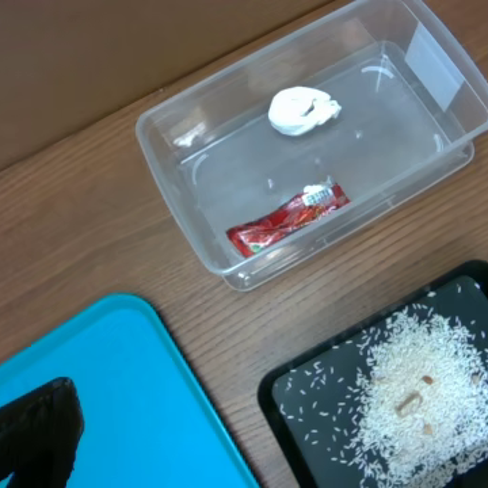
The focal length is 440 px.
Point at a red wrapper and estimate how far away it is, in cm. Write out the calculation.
Pixel: (323, 197)
Endpoints: (234, 245), (340, 188)
Apparent size = sqrt((340 - 234)^2 + (245 - 188)^2) = 120 px
True size ≈ 13.5 cm
Distance = focal length * true size / apparent size = 440 * 13.5 / 120 = 49.5 cm
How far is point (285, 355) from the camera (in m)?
0.471
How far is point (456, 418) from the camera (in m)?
0.442
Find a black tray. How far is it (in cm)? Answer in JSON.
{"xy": [473, 297], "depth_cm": 46.9}
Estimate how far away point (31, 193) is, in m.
0.538
